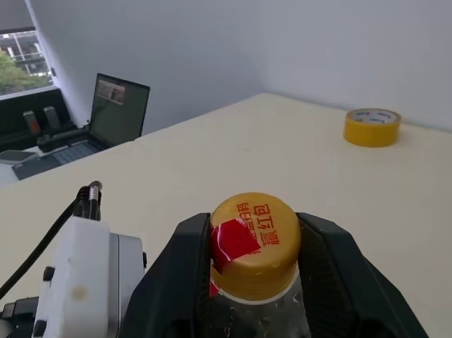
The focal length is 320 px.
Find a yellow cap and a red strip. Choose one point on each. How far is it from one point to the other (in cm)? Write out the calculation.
Yellow cap: at (260, 274), depth ≈ 8.4 cm
Red strip: at (233, 241), depth ≈ 8.7 cm
Difference across the image ≈ 1.1 cm
Depth difference = 8.7 − 8.4 = 0.3 cm
Total distance = √(difference across the image² + depth difference²) = √(1.1² + 0.3²) = 1.1 cm
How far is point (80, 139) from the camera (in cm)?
99.9
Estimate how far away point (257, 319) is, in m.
0.105
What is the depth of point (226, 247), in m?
0.086
